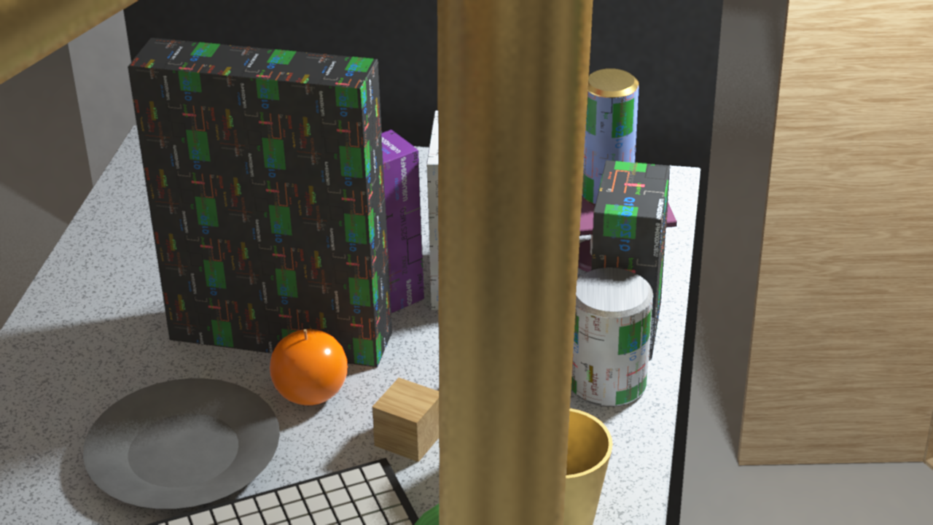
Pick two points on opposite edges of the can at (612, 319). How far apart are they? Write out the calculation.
Real size ≈ 12.6 cm
Edge pixels: (608, 406), (615, 269)
Size in the image = √((615 − 608)² + (406 − 269)²) = 137 px
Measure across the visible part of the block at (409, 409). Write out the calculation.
Real size ≈ 6.4 cm
Edge pixels: (394, 452), (419, 384)
Size in the image = √((419 − 394)² + (452 − 384)²) = 72 px
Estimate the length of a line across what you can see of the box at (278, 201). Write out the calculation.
Real size ≈ 21.8 cm
Edge pixels: (149, 208), (384, 196)
Size in the image = √((384 − 149)² + (208 − 196)²) = 235 px
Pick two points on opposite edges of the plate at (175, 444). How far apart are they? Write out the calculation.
Real size ≈ 17.2 cm
Edge pixels: (85, 467), (276, 419)
Size in the image = √((276 − 85)² + (467 − 419)²) = 197 px
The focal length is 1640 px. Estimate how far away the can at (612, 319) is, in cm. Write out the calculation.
Distance = focal length × real size / size in the image = 1640 × 12.6 / 137 = 150.8 cm
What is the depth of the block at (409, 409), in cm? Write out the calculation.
Distance = focal length × real size / size in the image = 1640 × 6.4 / 72 = 145.8 cm
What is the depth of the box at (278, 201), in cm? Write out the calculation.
Distance = focal length × real size / size in the image = 1640 × 21.8 / 235 = 152.1 cm
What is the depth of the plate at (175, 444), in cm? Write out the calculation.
Distance = focal length × real size / size in the image = 1640 × 17.2 / 197 = 143.2 cm
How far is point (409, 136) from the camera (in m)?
1.94
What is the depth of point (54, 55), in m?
3.64
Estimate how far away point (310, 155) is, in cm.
143.4
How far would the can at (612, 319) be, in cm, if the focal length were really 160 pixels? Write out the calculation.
Distance = focal length × real size / size in the image = 160 × 12.6 / 137 = 14.7 cm
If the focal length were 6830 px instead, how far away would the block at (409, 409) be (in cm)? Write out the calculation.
Distance = focal length × real size / size in the image = 6830 × 6.4 / 72 = 607.1 cm
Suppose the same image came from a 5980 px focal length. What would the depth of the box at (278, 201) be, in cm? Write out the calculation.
Distance = focal length × real size / size in the image = 5980 × 21.8 / 235 = 554.7 cm
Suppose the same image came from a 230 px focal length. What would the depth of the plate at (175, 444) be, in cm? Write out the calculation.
Distance = focal length × real size / size in the image = 230 × 17.2 / 197 = 20.1 cm
